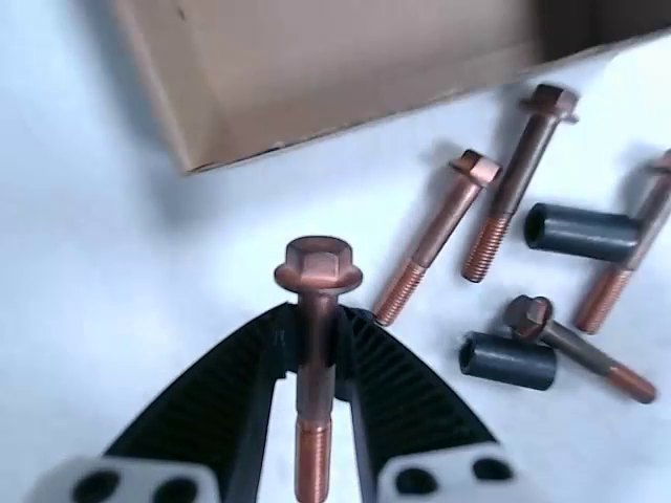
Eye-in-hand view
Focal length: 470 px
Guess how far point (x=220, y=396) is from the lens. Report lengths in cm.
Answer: 9.5 cm.
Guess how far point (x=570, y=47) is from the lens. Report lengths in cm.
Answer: 17.2 cm.
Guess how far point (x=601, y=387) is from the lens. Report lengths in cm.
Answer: 20.1 cm.
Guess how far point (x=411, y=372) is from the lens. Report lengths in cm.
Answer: 10.6 cm.
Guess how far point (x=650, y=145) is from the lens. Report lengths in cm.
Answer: 18.1 cm.
